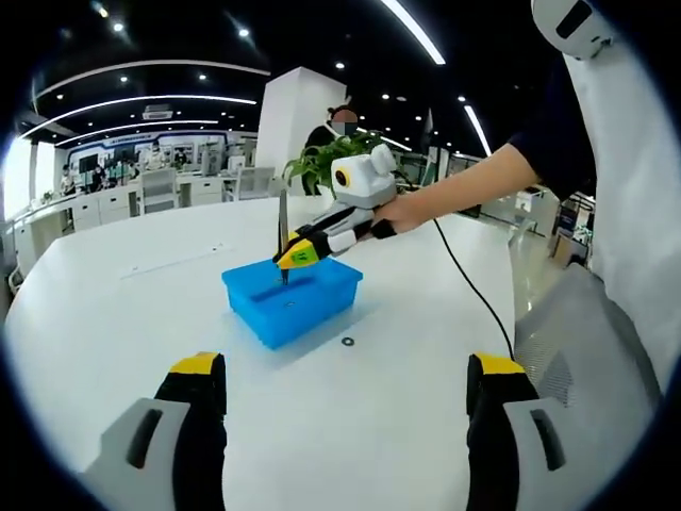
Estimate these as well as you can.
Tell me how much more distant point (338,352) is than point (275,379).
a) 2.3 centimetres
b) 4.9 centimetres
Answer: b)
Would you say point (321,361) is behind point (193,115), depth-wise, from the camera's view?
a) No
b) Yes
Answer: a)
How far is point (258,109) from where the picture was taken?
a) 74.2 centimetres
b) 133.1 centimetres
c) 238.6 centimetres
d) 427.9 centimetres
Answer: d)
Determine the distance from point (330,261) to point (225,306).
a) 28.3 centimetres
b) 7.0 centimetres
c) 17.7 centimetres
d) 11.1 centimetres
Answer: c)
